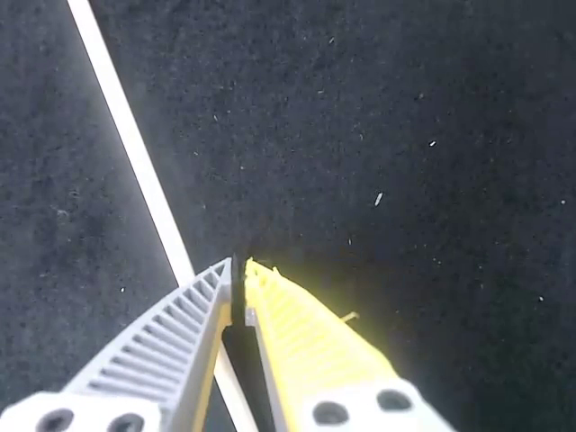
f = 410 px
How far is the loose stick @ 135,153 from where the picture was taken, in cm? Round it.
Approximately 13 cm
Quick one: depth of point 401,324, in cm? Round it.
Approximately 13 cm
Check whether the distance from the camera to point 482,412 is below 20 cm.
Yes
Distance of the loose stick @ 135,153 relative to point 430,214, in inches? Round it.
Approximately 4 in
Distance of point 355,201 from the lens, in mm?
Approximately 134 mm
